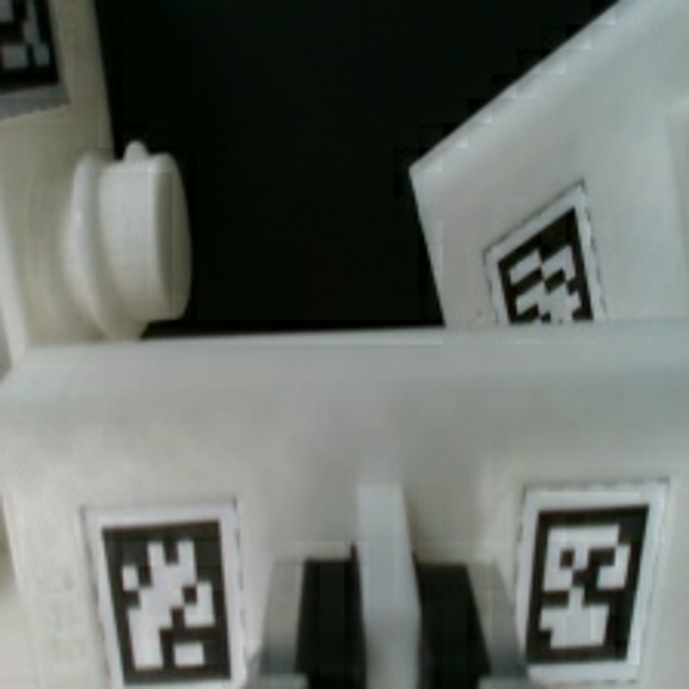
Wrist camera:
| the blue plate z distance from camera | not in this picture |
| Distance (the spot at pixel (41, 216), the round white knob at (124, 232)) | 0.7 inches |
